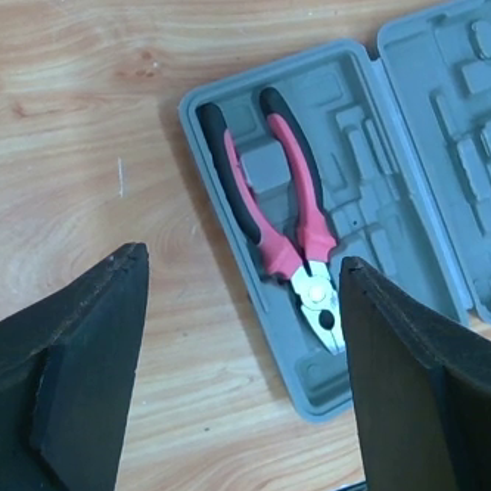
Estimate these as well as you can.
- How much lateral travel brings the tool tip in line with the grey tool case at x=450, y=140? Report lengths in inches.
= right by 5.1
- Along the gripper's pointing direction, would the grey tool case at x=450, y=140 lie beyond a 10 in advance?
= No
